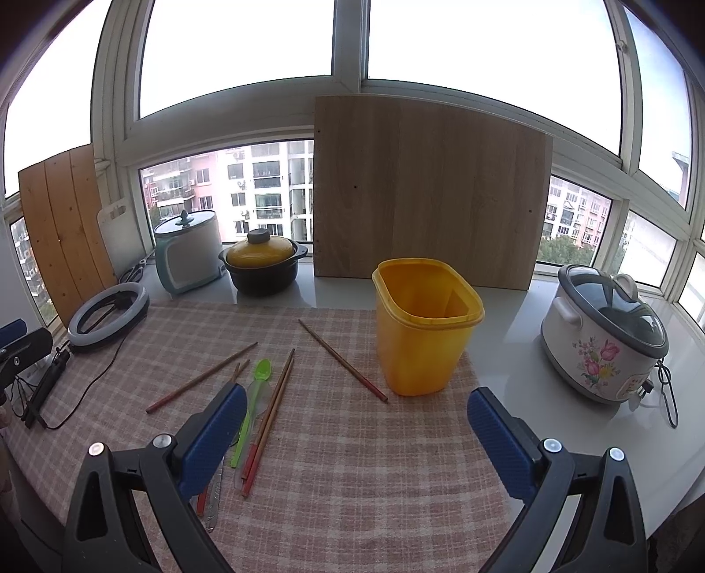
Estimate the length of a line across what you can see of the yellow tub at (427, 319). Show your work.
Real size ≈ 18.9 cm
Edges: (425, 258), (435, 391)
Apparent size = √((435 - 425)² + (391 - 258)²) = 133 px
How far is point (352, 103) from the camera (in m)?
0.438
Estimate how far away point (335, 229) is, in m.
0.572
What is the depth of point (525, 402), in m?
0.337
